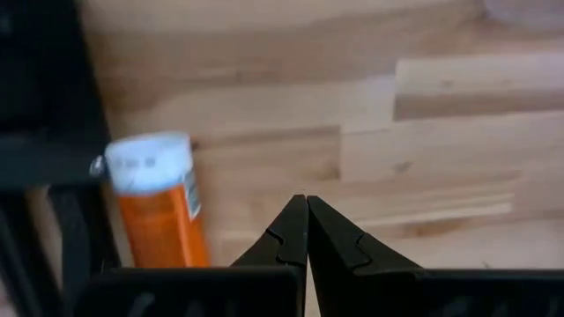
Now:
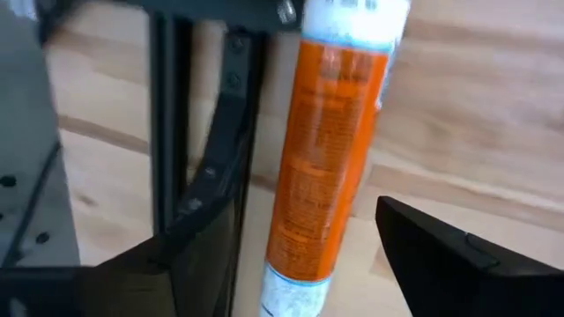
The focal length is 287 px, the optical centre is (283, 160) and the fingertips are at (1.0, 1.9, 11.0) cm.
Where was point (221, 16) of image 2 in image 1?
[42, 182]
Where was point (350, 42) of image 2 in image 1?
[150, 188]
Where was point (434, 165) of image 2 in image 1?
[263, 226]
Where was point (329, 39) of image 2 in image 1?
[133, 191]
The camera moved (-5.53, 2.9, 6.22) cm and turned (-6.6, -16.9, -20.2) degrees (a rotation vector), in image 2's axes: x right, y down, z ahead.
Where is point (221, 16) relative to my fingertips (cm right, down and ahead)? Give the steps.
Same point in image 1: (42, 182)
Lens distortion: small
Without the rotation = (42, 182) rotated by (6.6, 16.9, 20.2) degrees = (168, 90)
Parallax in y = 90 - 16 = 74 px
Pixels from centre = 90 - 160 = -70 px
Depth = (focal length * move down - pixels from centre * move ahead) / parallax = (287 * 2.9 - (-70) * 6.22) / 74 = (832.3 - (-435.4)) / 74 = 1267.7 / 74 = 17.1 cm
Right of the camera: about -3.8 cm
Down from the camera: about -8.7 cm
From the fingertips = (right, down, depth) - fingertips = (-3.8, -8.7, 17.1) - (1.0, 1.9, 11.0) = (-4.8, -10.6, 6.1) cm
Would closing now pinch that exact spot? no
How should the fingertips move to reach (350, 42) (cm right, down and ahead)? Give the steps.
Same point in image 1: (150, 188)
Lens distortion: small
Without the rotation = (150, 188) rotated by (6.6, 16.9, 20.2) degrees = (245, 125)
Parallax in x = 245 - 350 = -105 px
Pixels from centre = 245 - 283 = -38 px
Depth = (focal length * move right - pixels from centre * move ahead) / parallax = (287 * (-5.53) - (-38) * 6.22) / (-105) = (-1587.11 - (-236.36)) / (-105) = -1350.75 / (-105) = 12.9 cm
Right of the camera = (x - centre x) * depth / focal length = (350 - 283) * 12.9 / 287 = 3.0 cm
Down from the camera = (y - centre y) * depth / focal length = (42 - 160) * 12.9 / 287 = -5.3 cm
From the fingertips = (right, down, depth) - fingertips = (3.0, -5.3, 12.9) - (1.0, 1.9, 11.0) = (2.0, -7.2, 1.9) cm
Would closing now pinch that exact spot? no
